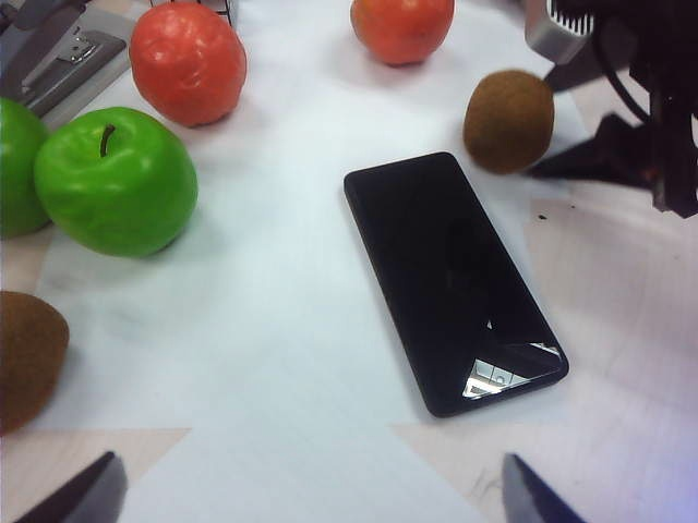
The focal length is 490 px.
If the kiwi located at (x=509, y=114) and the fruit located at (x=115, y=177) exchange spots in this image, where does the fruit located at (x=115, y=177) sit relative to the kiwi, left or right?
right
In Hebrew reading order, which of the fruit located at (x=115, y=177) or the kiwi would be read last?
the fruit
